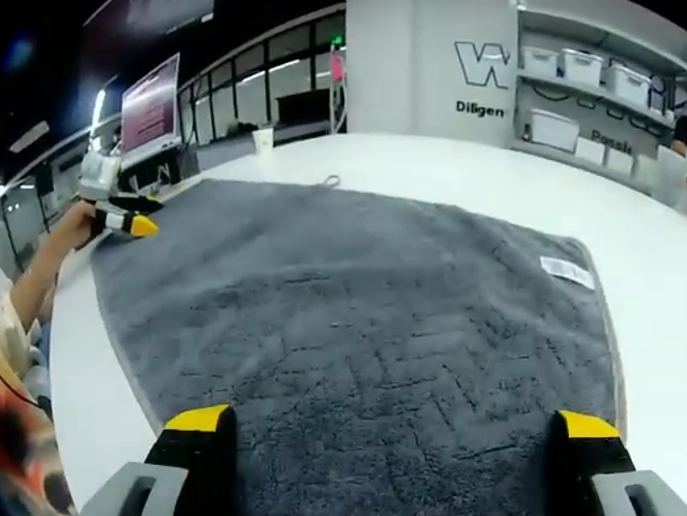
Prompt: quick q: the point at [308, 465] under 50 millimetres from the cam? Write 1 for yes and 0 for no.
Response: 0

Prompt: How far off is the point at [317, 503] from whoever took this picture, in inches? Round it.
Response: It's roughly 3 inches from the lens.

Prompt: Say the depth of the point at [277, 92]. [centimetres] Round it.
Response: 375 centimetres from the camera.

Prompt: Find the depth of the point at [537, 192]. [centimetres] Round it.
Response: That's 37 centimetres.

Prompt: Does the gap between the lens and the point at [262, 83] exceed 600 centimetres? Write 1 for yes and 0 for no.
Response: 0

